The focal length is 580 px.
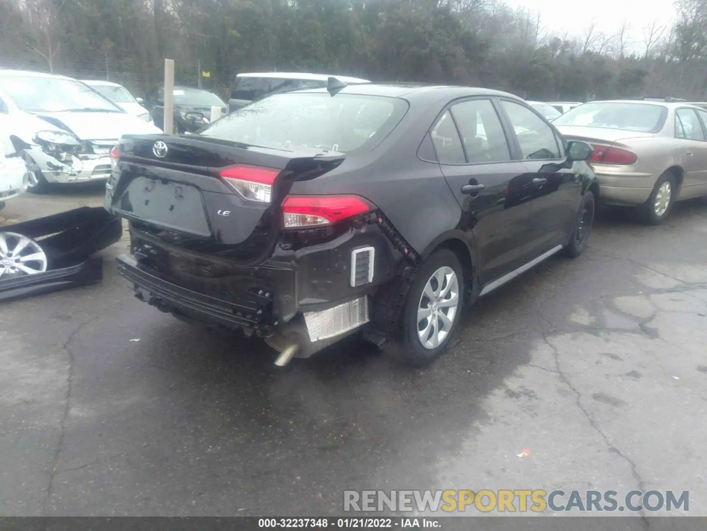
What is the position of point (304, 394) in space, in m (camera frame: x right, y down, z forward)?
(-0.28, 0.75, 3.35)

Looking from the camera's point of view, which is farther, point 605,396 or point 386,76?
point 386,76

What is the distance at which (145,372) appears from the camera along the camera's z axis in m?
3.49

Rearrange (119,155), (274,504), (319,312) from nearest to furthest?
(274,504) < (319,312) < (119,155)

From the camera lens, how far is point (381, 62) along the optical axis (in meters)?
29.3

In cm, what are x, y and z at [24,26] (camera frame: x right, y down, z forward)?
(-1208, -877, 2119)

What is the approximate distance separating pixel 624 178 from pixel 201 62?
853 inches

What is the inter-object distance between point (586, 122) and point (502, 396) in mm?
5644

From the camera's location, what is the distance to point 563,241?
213 inches

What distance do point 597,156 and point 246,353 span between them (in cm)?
509

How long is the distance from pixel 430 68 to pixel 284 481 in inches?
1174

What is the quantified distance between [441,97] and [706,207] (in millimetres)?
7639

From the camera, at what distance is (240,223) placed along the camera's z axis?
282 centimetres

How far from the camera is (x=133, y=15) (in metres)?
23.1

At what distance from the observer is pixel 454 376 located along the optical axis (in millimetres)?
3635

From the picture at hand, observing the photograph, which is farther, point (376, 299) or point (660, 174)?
point (660, 174)

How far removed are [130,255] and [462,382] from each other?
2.21 meters

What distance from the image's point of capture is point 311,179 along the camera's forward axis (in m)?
2.80

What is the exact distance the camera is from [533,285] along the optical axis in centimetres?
530

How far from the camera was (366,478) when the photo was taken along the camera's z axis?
2.69 metres

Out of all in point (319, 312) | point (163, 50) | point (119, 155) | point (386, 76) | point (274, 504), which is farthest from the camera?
point (386, 76)

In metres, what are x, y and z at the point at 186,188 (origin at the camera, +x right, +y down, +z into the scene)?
(-0.87, -0.40, 3.01)

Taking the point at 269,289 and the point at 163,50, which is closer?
the point at 269,289
